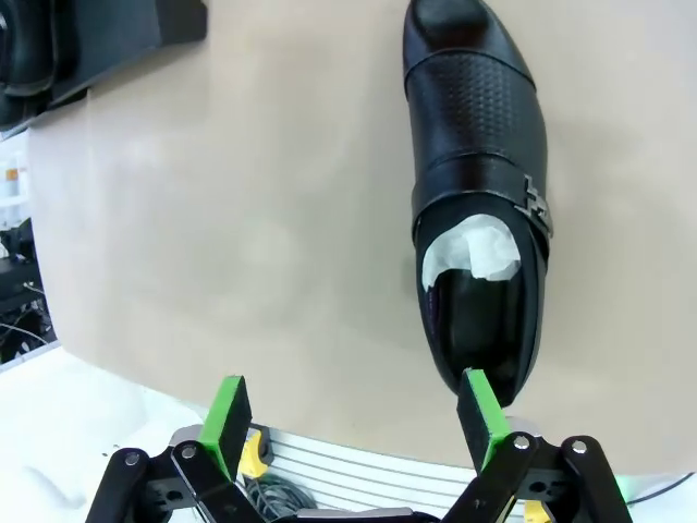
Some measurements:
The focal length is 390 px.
Judging by eye, the spot at pixel [427, 448] is 33.0 cm from the camera.
The spot at pixel [149, 470] is at a depth of 8.6 cm.
The camera is separated from the spot at pixel [231, 402] by 11.8 cm.
The spot at pixel [454, 143] lies at roughly 19.5 cm from the camera.
